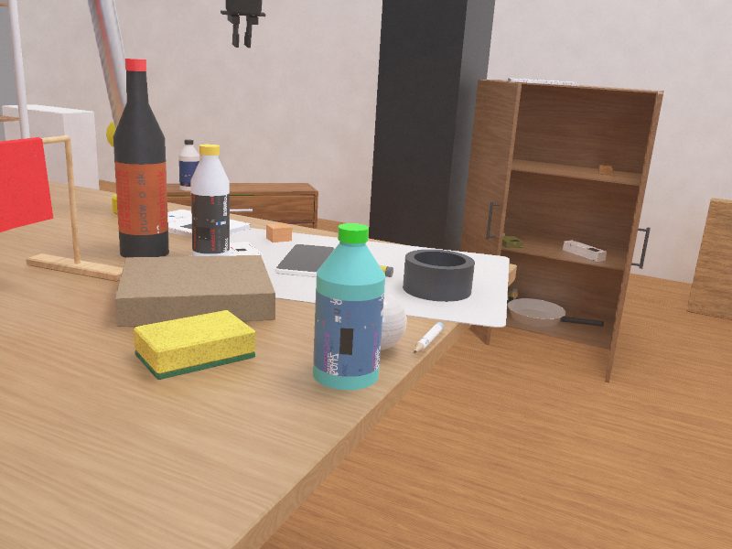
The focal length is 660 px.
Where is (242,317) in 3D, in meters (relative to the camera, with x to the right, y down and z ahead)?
(-0.154, 0.053, 0.820)

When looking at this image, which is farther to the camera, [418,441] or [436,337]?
[418,441]

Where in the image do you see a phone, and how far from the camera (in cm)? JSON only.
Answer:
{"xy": [304, 260], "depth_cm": 105.8}

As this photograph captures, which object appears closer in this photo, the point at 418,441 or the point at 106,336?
the point at 106,336

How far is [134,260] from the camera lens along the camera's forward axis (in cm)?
91.4

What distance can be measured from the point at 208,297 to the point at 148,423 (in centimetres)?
23.6

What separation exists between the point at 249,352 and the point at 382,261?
0.428 metres

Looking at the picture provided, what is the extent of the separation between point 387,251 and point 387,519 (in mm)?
694

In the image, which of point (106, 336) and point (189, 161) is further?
point (189, 161)

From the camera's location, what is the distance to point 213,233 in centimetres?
102.9

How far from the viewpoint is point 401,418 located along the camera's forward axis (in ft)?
6.388

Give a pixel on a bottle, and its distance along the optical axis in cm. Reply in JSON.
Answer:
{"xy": [349, 313], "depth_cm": 64.5}

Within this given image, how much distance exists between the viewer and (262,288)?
0.833m

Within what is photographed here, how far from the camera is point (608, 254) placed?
2615 millimetres

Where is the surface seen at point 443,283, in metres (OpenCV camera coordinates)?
(0.108, 0.012, 0.925)

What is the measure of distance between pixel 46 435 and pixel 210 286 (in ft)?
0.992

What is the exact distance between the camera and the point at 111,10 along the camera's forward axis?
118.4cm

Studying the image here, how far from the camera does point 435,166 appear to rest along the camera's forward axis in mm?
2584

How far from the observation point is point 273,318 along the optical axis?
832 mm
